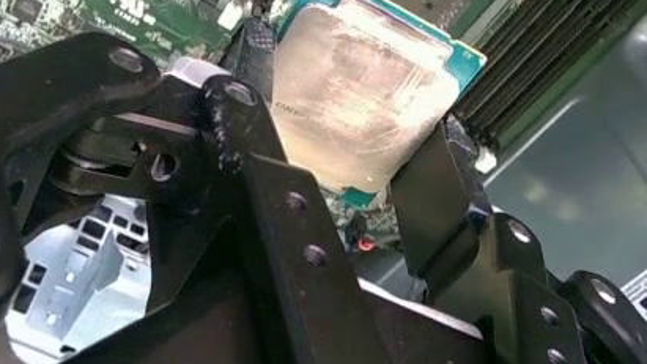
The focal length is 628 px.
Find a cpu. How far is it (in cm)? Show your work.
Pixel: (361, 104)
Edge pixels: (276, 47), (427, 136)
Size in pixels = √((427 - 276)² + (136 - 47)²) = 175 px
True size ≈ 4.1 cm
Depth = focal length × true size / size in pixels = 628 × 4.1 / 175 = 14.7 cm
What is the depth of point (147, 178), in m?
0.106
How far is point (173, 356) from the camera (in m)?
0.065
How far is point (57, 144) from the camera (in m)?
0.089
